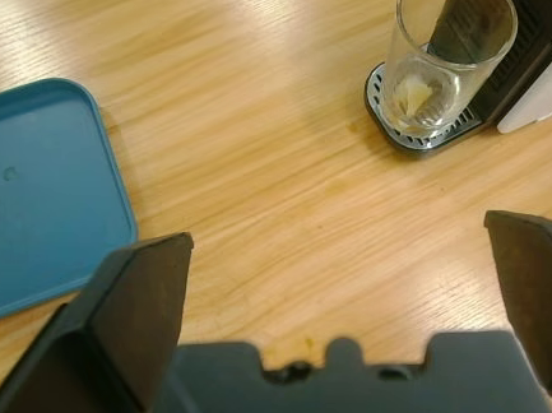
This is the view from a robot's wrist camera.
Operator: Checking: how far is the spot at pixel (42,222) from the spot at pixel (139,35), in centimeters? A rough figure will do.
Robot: 18 centimeters.
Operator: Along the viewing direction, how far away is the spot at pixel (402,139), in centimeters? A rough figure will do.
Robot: 29 centimeters.
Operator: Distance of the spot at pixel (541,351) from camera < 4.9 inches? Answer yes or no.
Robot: Yes.
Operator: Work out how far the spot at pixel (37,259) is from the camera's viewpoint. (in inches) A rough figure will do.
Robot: 12 inches.
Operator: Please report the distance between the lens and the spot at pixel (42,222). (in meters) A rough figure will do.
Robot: 0.31 meters.
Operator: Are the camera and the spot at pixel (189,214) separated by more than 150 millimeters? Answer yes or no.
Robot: Yes.
